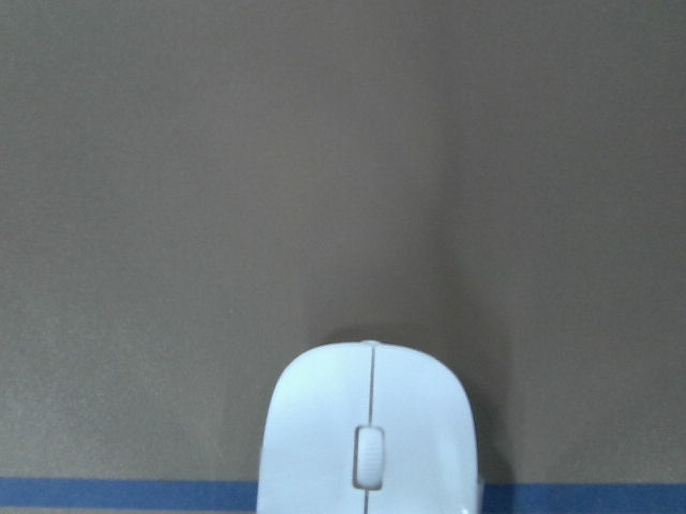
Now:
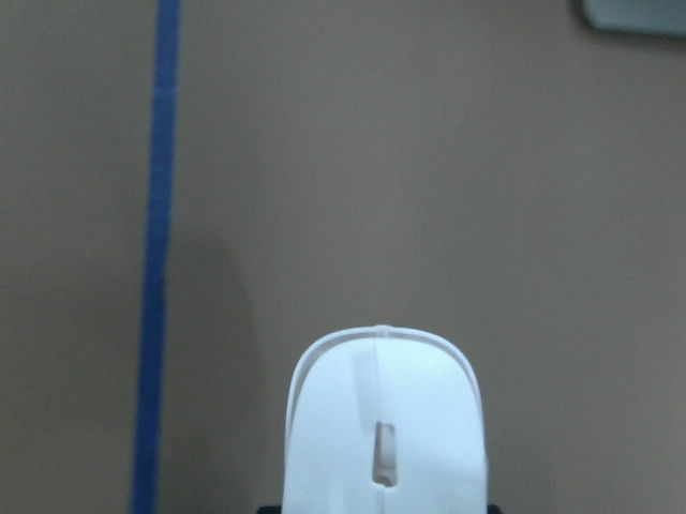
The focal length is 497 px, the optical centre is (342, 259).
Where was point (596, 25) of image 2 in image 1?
out of view
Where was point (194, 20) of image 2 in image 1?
out of view
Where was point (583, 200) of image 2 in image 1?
out of view
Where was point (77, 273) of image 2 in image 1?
out of view
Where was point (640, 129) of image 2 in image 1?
out of view
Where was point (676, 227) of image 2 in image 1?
out of view
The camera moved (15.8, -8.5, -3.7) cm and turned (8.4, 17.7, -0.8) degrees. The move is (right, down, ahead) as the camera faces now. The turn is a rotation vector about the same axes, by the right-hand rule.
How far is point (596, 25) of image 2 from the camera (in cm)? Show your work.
In image 1: out of view, so can't triangulate
Depth by eye ≈ 27.3 cm
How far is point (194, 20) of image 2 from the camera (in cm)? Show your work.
In image 1: out of view, so can't triangulate
Depth by eye ≈ 22.0 cm
